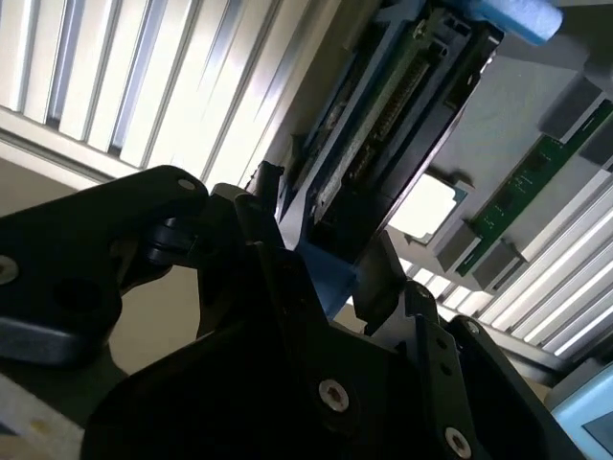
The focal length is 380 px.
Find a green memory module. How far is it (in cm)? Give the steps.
Location: (548, 155)
Edge pixels: (515, 170), (539, 191)
Size in pixels = sqrt((539 - 515)^2 + (191 - 170)^2) = 32 px
True size ≈ 2.1 cm
Depth = focal length * true size / size in pixels = 380 * 2.1 / 32 = 24.9 cm
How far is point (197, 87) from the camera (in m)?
0.237
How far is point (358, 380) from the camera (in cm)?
7.9
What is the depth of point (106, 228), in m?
0.079
